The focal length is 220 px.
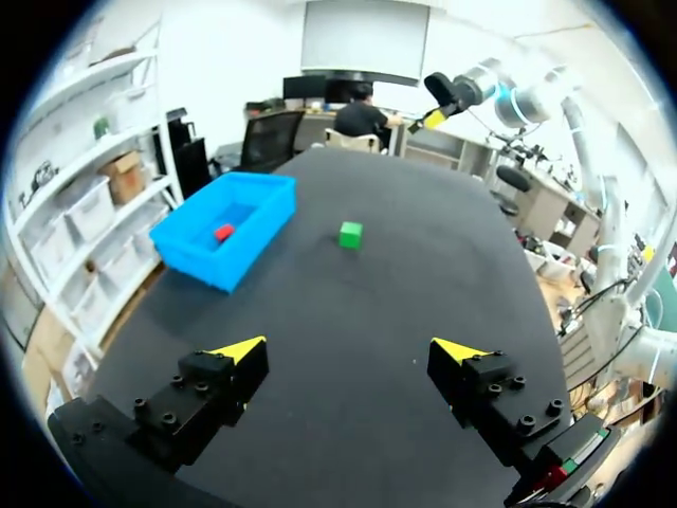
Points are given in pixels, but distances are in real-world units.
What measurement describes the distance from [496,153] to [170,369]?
118.20 inches

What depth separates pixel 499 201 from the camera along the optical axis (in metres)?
1.37

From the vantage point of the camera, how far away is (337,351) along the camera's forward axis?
0.744 ft

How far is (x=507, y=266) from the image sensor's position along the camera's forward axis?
14.39 inches

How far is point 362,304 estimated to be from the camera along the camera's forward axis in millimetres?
278

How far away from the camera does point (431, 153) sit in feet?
7.95

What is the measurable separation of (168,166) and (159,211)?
29.9 cm

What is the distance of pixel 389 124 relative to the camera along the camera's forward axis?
6.528 ft

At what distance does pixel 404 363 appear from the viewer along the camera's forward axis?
221 mm

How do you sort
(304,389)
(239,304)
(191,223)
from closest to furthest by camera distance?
(304,389), (239,304), (191,223)

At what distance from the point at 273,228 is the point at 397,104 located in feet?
9.81

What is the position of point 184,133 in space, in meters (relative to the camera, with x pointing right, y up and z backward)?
(-1.236, 0.946, -1.149)

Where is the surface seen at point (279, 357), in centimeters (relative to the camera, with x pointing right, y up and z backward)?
(-7.3, -10.4, -21.3)

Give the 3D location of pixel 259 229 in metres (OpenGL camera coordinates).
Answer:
(-0.131, 0.044, -0.311)

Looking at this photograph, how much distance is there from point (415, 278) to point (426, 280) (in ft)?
0.06

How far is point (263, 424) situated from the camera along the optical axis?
0.15 m

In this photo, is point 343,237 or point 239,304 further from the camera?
point 343,237

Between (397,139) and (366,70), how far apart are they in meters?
1.18

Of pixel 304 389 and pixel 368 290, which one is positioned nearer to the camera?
pixel 304 389

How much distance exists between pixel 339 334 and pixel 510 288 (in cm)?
31.2

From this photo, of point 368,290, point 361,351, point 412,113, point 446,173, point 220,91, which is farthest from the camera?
point 412,113

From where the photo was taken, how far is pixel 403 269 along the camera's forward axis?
0.33 metres
